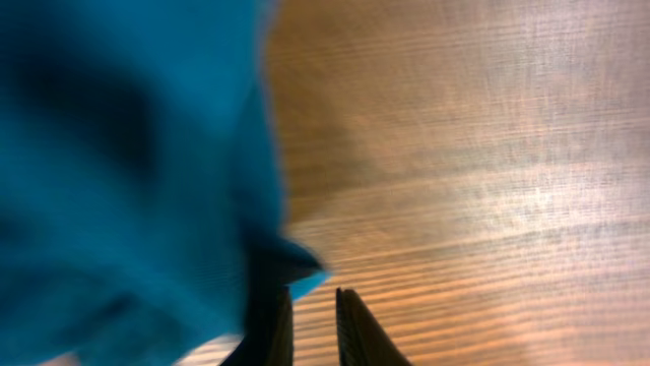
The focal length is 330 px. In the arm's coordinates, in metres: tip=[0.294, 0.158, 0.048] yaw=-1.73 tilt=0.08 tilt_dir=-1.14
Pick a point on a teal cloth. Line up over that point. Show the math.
Teal cloth: at (140, 184)
Where the gripper would land: (313, 208)
Gap right in the image ≈ -0.076 m
Gap up in the image ≈ 0.013 m
Image right, in the arm's axes = (cos(yaw), sin(yaw)) = (cos(-1.73), sin(-1.73)) = (-0.159, -0.987)
Image up, in the arm's axes = (-sin(yaw), cos(yaw)) = (0.987, -0.159)
Move = gap right * image right + gap up * image up = -0.076 * (-0.159, -0.987) + 0.013 * (0.987, -0.159) = (0.025, 0.073) m
New position = tip + move = (0.294, 0.158) + (0.025, 0.073) = (0.319, 0.231) m
Length of the move = sqrt(0.025^2 + 0.073^2) = 0.077 m
Lined up to begin with (within 0.02 m)? 0.077 >= 0.02, so no
